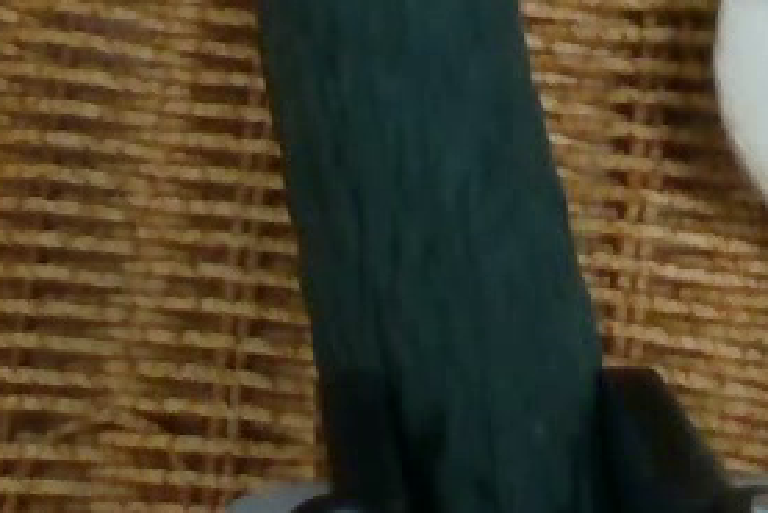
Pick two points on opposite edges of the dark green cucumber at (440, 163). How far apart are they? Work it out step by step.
Real size ~ 3.0 cm
Edge pixels: (288, 191), (548, 144)
Size in the image = sqrt((548 - 288)**2 + (191 - 144)**2) = 264 px
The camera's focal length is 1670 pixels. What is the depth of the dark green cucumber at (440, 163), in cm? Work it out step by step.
Depth = focal length * real size / size in the image = 1670 * 3.0 / 264 = 19.0 cm
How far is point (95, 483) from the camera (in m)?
0.252
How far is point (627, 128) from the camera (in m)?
0.249
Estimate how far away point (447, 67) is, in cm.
19.1
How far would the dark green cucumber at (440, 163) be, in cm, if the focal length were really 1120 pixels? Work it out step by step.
Depth = focal length * real size / size in the image = 1120 * 3.0 / 264 = 12.7 cm
